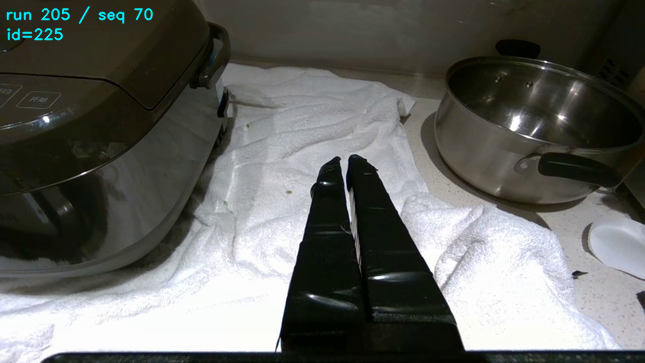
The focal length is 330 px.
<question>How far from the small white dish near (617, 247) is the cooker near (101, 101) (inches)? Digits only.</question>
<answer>21.8</answer>
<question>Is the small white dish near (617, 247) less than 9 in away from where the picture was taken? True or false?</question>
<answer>false</answer>
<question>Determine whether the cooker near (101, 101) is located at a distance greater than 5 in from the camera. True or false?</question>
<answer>true</answer>
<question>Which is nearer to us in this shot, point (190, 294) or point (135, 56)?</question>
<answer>point (135, 56)</answer>
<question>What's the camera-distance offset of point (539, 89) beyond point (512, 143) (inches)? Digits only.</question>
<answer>6.0</answer>
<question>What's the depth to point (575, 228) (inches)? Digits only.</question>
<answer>16.3</answer>
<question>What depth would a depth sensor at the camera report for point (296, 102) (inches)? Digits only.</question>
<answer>22.5</answer>
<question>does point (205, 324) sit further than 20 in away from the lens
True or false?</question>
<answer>false</answer>
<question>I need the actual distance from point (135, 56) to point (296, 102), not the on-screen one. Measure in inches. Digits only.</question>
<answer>13.0</answer>
